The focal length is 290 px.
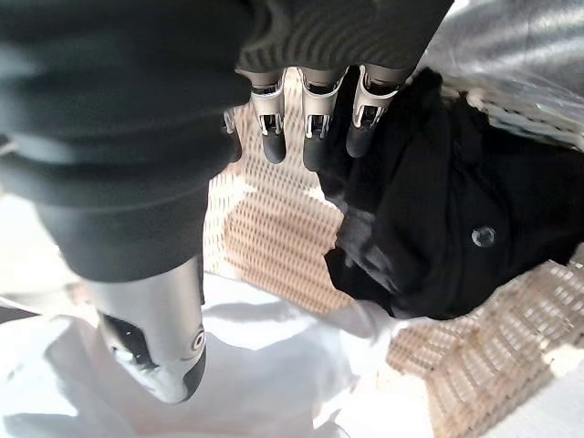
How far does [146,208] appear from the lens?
55 mm

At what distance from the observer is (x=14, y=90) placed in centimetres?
3.9

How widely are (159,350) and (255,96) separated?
0.106m

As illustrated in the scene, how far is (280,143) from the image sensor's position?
159mm

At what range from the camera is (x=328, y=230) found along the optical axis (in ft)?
0.986

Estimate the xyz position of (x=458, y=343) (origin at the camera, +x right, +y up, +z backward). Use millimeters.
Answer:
(170, -105, -273)

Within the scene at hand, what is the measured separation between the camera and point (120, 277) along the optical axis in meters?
0.063

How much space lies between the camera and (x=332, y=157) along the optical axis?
0.171m

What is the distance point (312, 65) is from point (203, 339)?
82mm

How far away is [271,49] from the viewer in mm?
67

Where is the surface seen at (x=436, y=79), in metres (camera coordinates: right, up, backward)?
(0.084, 0.081, -0.153)

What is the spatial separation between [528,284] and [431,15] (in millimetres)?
231

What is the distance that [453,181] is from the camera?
16.1cm

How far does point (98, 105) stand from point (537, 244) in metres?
0.220

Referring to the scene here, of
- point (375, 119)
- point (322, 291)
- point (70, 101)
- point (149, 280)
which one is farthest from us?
point (322, 291)

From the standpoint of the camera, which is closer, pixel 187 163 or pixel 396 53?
pixel 187 163

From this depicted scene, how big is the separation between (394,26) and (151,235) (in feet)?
0.236

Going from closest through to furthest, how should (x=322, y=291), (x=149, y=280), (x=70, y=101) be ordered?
(x=70, y=101)
(x=149, y=280)
(x=322, y=291)

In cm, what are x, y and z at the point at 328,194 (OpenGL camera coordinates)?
(3.4, 2.6, -19.3)

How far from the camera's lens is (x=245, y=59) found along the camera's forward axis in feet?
0.237

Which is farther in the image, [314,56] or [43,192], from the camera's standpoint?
[314,56]

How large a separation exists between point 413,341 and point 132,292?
0.292 metres

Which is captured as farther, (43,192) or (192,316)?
(192,316)
